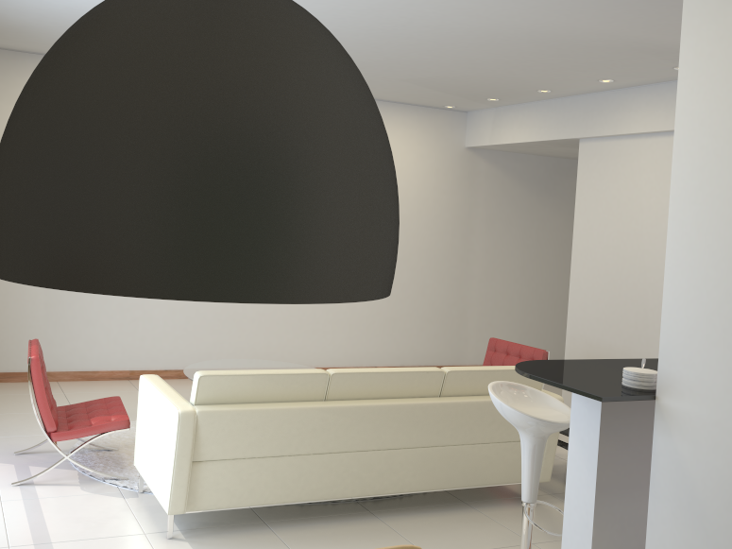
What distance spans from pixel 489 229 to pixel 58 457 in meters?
6.15

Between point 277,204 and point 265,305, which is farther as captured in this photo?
point 265,305

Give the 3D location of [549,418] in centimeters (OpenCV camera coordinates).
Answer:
(90, 70, 423)

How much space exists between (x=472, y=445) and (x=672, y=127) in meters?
3.66

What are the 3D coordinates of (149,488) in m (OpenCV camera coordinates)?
(-1.26, 1.24, 4.92)

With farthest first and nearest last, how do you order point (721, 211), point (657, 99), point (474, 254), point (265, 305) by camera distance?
point (474, 254), point (265, 305), point (657, 99), point (721, 211)

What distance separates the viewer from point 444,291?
1020 centimetres

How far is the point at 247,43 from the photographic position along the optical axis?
1015 mm

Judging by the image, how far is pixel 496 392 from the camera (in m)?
4.36

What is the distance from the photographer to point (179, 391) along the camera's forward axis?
323 inches

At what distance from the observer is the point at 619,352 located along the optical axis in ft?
26.2

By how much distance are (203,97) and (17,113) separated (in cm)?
28

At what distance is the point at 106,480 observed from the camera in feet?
17.8

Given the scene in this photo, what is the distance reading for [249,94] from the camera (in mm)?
987

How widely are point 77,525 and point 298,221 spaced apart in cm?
425

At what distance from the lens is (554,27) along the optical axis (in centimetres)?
565

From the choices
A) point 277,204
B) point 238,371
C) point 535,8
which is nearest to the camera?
point 277,204

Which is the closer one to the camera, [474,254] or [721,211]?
[721,211]

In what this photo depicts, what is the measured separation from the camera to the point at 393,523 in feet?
16.9

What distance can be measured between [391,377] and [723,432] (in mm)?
2304

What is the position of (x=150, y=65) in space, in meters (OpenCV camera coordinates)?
(-0.26, -0.25, 0.98)

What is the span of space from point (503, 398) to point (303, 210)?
11.6 feet

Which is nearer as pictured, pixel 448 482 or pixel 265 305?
pixel 448 482
